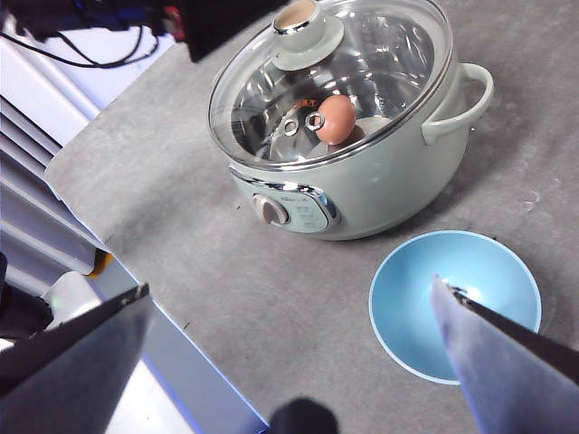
[INFO] distance from the egg at pixel x=336, y=119 to the surface at x=261, y=310: 8.4 inches
[INFO] the egg at pixel x=336, y=119 camera range: 16.3 inches
[INFO] camera range to the surface at x=261, y=310: 16.8 inches
[INFO] range the surface at x=531, y=197 to the surface at x=548, y=79: 6.3 inches
[INFO] the surface at x=548, y=79 camera range: 17.8 inches
